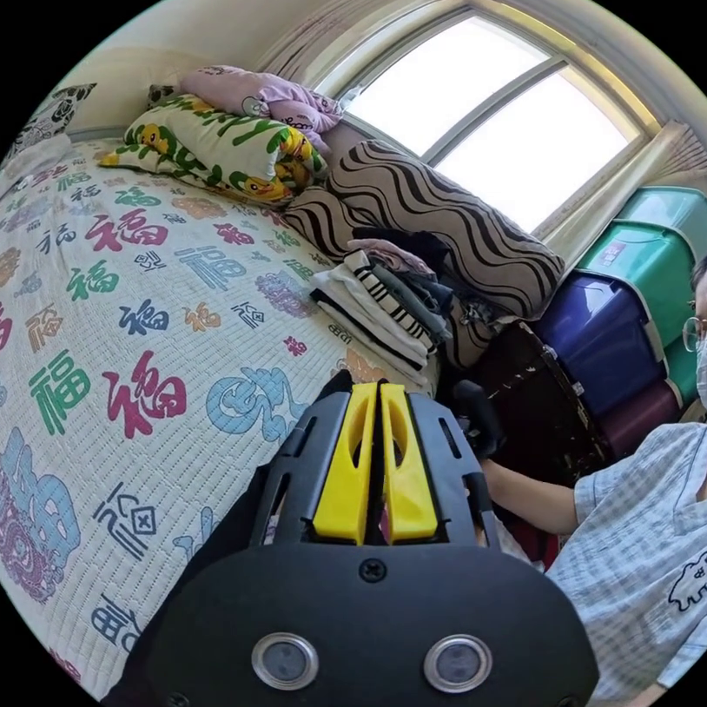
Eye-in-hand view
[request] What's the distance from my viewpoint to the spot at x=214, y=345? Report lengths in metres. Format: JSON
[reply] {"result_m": 0.402}
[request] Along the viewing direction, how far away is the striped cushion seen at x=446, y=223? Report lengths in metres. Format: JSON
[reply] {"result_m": 0.875}
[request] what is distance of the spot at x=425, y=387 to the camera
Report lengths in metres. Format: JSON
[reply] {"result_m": 0.777}
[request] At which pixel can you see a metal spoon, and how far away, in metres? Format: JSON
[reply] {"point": null, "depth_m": null}
